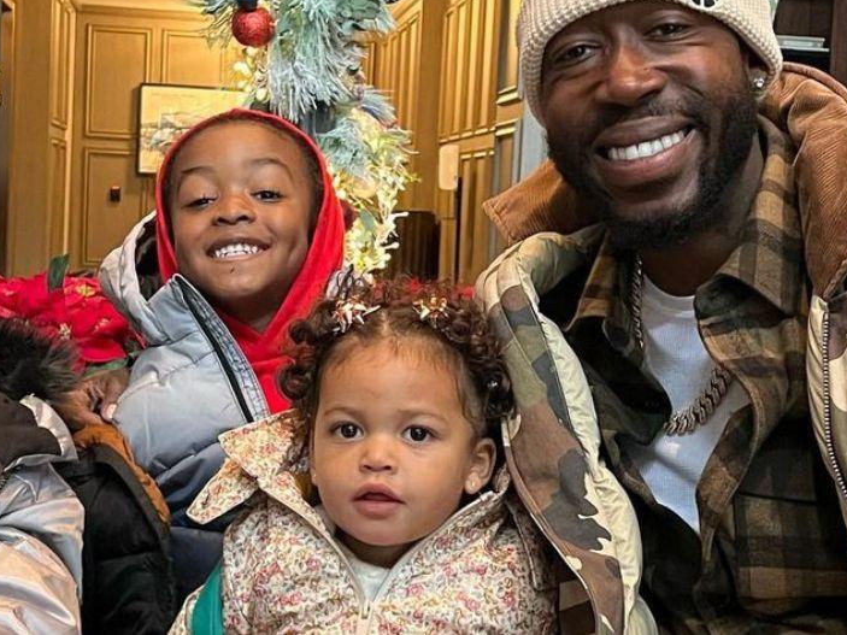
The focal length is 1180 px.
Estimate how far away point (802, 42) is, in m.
4.61
